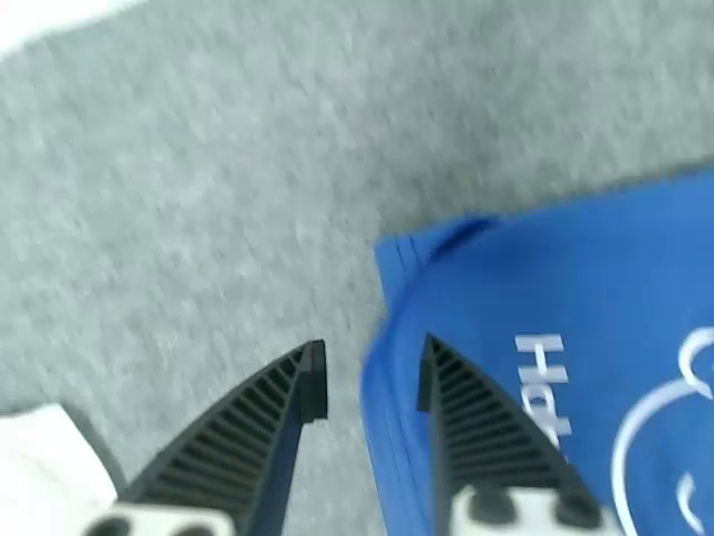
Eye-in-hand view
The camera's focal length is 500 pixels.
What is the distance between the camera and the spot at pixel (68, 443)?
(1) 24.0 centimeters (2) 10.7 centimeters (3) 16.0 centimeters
(1) 24.0 centimeters
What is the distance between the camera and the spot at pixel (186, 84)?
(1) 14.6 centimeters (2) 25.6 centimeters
(2) 25.6 centimeters
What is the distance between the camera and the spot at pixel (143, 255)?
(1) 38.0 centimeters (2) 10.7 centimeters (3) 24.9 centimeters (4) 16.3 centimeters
(3) 24.9 centimeters
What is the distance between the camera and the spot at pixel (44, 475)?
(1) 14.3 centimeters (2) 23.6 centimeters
(2) 23.6 centimeters
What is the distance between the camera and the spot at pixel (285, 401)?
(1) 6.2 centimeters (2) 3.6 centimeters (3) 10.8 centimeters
(3) 10.8 centimeters
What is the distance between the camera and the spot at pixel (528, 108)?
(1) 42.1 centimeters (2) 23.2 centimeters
(2) 23.2 centimeters
